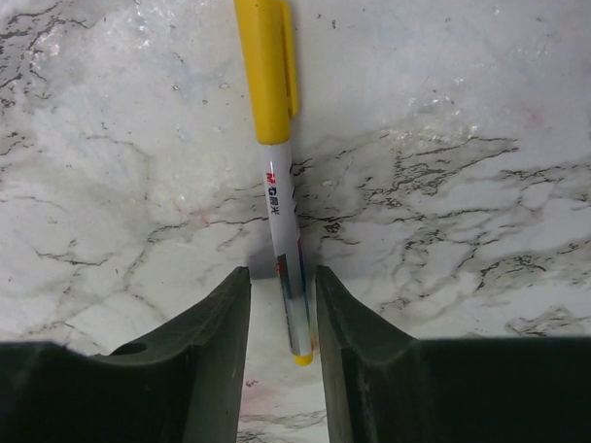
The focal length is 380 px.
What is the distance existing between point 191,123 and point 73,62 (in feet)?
0.13

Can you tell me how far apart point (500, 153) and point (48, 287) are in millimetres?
188

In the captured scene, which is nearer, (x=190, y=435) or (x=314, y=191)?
(x=190, y=435)

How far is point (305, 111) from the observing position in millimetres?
123

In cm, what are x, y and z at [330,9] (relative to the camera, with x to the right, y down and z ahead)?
(1.0, -6.1, 10.9)

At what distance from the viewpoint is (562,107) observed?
117 mm

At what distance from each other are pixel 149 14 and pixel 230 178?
5.5cm

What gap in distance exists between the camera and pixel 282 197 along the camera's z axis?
129 millimetres

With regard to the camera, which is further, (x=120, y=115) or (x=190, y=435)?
(x=120, y=115)

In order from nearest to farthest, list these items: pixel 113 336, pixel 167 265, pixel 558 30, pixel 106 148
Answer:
pixel 558 30, pixel 106 148, pixel 167 265, pixel 113 336

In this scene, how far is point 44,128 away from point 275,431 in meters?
0.18

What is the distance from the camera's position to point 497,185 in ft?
0.43

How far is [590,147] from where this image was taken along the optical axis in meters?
0.12

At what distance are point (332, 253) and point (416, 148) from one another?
50 millimetres

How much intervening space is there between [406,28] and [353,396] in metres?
0.10

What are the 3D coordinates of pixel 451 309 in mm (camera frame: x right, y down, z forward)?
(65, 37, 158)

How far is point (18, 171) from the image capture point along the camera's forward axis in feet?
0.46

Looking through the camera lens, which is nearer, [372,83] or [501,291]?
[372,83]

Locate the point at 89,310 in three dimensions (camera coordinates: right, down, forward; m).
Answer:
(-0.093, 0.040, 0.171)

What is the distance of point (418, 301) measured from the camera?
0.515 feet

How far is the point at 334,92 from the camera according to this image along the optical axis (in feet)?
0.39

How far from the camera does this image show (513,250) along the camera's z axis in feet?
0.47

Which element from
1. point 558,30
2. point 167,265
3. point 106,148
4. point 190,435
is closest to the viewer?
point 190,435
